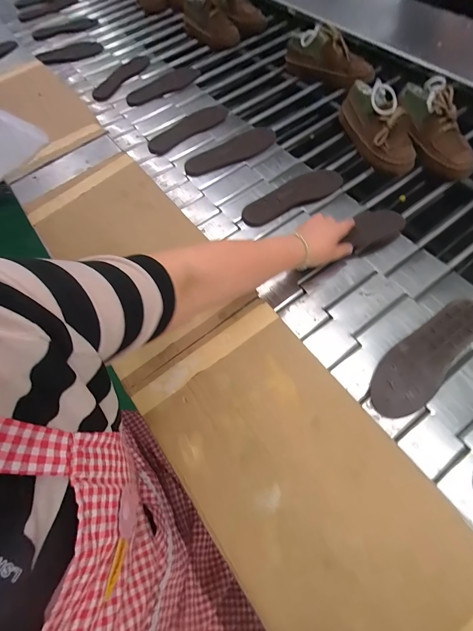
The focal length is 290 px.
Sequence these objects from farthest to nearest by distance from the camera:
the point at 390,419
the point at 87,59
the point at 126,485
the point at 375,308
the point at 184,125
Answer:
1. the point at 87,59
2. the point at 184,125
3. the point at 375,308
4. the point at 390,419
5. the point at 126,485

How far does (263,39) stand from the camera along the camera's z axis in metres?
0.847

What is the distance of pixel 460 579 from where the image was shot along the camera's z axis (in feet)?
1.008

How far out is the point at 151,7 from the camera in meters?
1.068

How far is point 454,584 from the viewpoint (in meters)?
0.305

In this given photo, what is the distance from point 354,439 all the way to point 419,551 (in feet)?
0.410

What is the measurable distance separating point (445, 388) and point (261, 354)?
27.4 cm

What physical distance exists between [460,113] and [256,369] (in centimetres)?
77.4

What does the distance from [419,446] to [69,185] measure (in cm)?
78.9

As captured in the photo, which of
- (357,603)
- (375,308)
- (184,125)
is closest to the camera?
(357,603)

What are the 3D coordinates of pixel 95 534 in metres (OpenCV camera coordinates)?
(-0.105, 0.162, 0.215)

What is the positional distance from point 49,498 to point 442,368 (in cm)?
49.7

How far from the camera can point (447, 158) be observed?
591 millimetres

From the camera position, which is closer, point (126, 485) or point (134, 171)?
point (126, 485)

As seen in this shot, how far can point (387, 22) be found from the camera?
0.943 meters

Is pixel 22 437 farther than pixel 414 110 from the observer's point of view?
No

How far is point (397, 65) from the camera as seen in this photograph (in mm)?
787

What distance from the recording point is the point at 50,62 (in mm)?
958

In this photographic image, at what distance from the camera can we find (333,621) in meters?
0.303

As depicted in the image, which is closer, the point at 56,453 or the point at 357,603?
the point at 56,453

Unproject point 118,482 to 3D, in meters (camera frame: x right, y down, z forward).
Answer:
(-0.105, 0.149, 0.258)

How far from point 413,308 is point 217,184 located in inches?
18.52

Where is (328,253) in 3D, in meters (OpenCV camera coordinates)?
(0.153, -0.104, 0.485)
